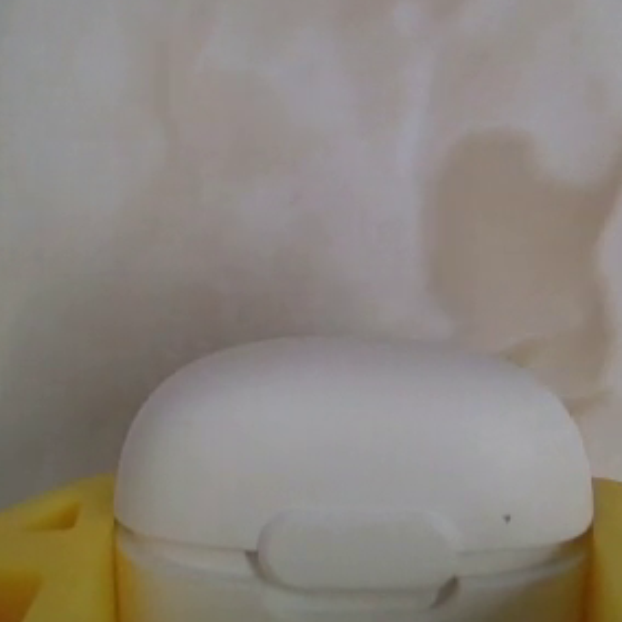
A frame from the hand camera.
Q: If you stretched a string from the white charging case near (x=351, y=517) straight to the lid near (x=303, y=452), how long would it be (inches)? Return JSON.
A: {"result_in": 0.3}
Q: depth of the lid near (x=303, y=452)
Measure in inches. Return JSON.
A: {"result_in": 2.9}
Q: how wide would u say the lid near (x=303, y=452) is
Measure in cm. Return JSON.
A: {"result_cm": 2.1}
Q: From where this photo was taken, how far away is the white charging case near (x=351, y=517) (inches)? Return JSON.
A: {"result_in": 2.8}
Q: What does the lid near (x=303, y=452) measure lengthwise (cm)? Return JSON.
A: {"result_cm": 4.3}
